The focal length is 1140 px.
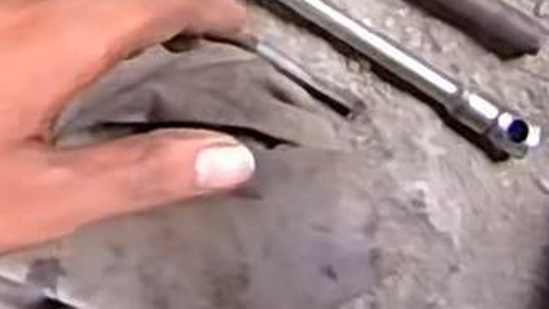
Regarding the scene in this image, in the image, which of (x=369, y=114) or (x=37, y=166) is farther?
(x=369, y=114)

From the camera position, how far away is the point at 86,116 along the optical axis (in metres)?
0.639

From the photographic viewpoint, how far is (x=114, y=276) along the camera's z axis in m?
0.575

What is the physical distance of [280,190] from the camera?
59.7 centimetres

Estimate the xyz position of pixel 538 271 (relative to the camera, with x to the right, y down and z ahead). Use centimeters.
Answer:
(15.7, 7.0, 67.1)

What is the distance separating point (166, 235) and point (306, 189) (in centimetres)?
7.5

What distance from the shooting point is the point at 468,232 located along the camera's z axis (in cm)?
68.2

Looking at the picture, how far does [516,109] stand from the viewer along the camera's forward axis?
661 mm

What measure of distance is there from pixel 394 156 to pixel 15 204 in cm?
41.2

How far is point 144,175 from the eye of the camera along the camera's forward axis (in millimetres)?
314

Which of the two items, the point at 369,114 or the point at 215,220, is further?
the point at 369,114

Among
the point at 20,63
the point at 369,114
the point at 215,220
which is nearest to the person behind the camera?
the point at 20,63

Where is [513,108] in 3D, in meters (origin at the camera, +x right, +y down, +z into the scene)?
(0.141, -0.027, 0.662)

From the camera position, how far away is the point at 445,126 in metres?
0.672

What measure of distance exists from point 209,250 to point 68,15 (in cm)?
29.2

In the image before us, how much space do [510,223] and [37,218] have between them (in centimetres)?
43.1

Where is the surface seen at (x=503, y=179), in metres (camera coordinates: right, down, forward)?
(0.137, 0.015, 0.675)

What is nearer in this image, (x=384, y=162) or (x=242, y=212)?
(x=242, y=212)

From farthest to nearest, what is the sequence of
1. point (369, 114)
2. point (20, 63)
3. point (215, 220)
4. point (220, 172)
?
1. point (369, 114)
2. point (215, 220)
3. point (220, 172)
4. point (20, 63)

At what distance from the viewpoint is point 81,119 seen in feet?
2.103

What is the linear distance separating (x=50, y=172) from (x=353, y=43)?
0.393 meters

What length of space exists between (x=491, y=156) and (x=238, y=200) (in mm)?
167

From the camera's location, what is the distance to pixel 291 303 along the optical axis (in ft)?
1.924
